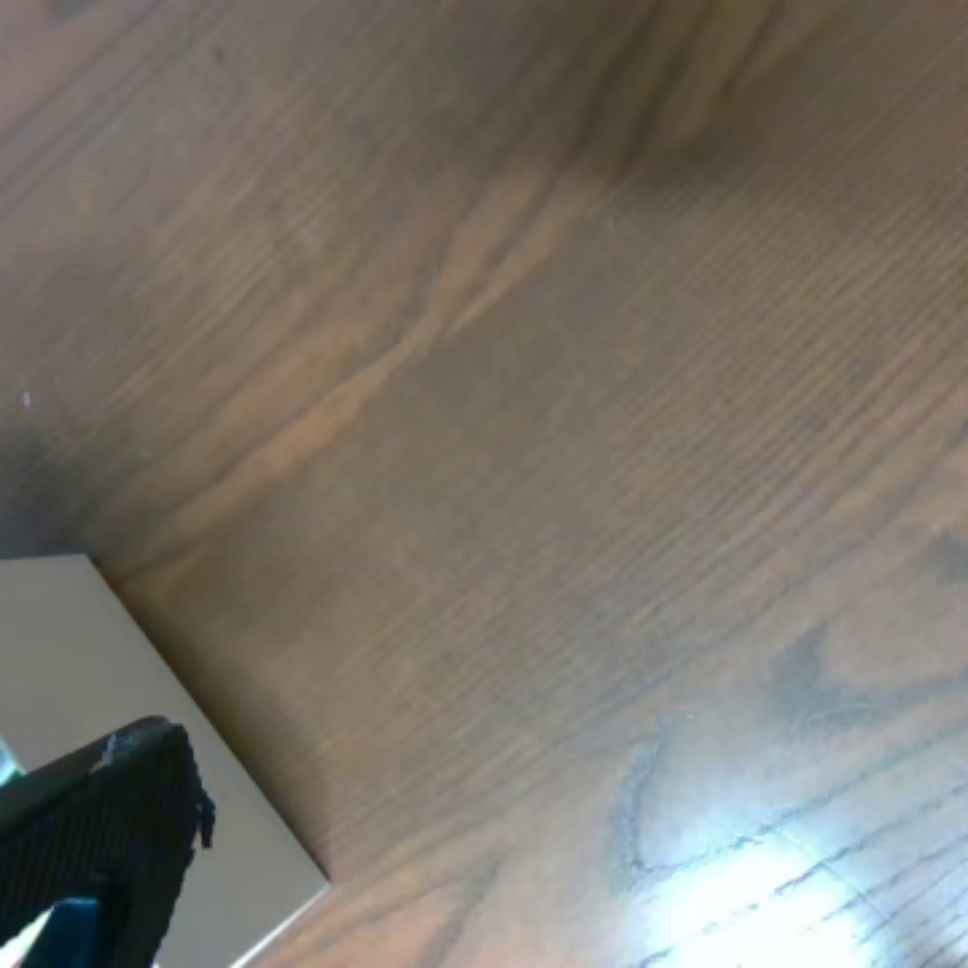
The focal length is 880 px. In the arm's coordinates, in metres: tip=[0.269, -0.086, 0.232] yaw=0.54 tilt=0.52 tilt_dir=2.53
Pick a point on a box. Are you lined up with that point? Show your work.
Box: pixel (17, 630)
Going straight down, the gripper lands at: (752, 600)
Offset right in the picture ≈ -0.278 m
Offset up in the picture ≈ -0.015 m
Picture right, in the arm's axes = (cos(yaw), sin(yaw)) = (cos(0.54), sin(0.54)) = (0.858, 0.514)
Picture up, in the arm's axes = (-sin(yaw), cos(yaw)) = (-0.514, 0.858)
Move = offset right × picture right + offset up × picture up = -0.278 × (0.858, 0.514) + (-0.015) × (-0.514, 0.858) = (-0.231, -0.156) m
Target = tip + move = (0.269, -0.086) + (-0.231, -0.156) = (0.038, -0.242) m
Length of the move = √((-0.231)² + (-0.156)²) = 0.279 m
Lined up (within 0.02 m)? 0.279 ≥ 0.02, so no
